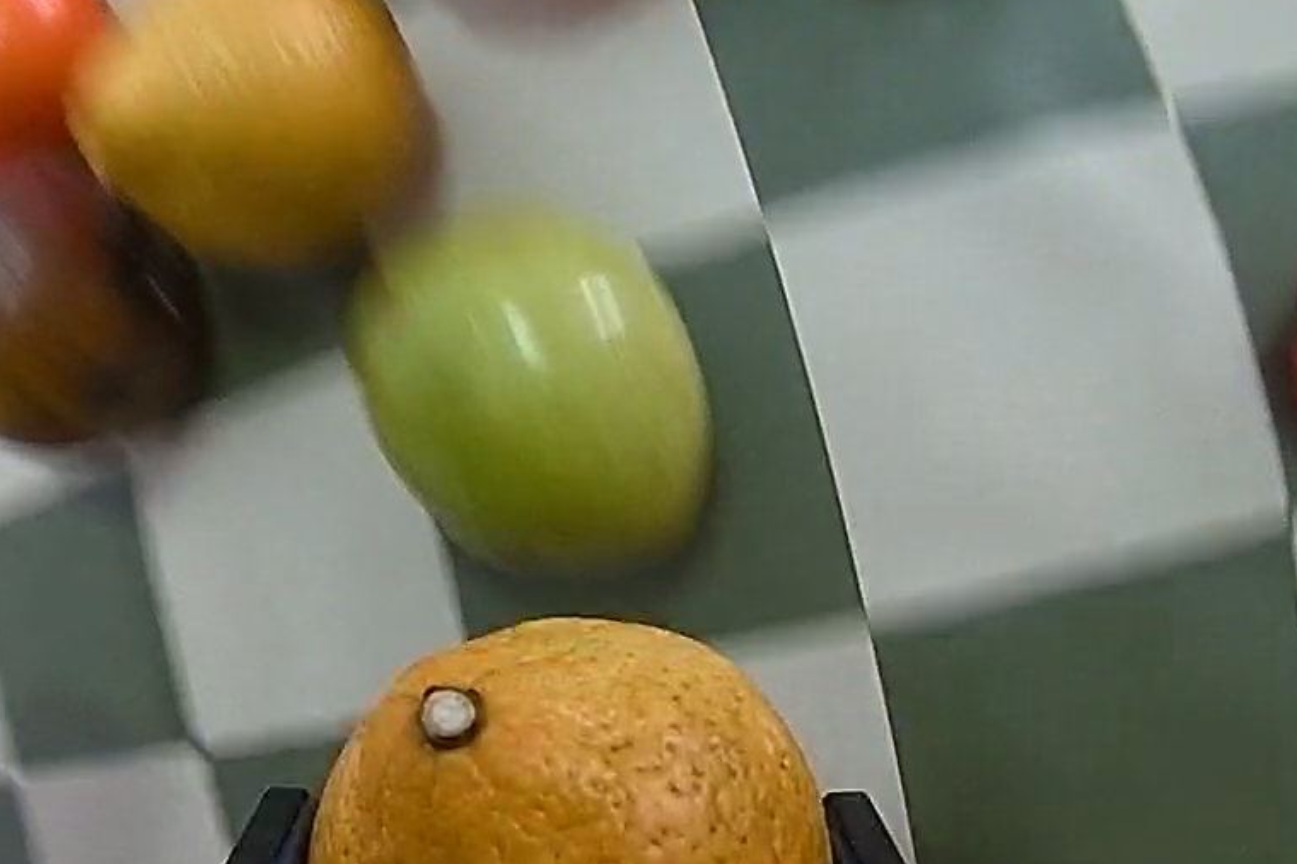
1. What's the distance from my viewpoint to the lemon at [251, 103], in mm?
159 millimeters.
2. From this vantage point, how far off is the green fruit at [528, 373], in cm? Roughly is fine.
15 centimeters.
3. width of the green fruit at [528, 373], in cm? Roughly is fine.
5 centimeters.
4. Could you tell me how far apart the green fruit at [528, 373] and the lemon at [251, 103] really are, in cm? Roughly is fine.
7 centimeters.
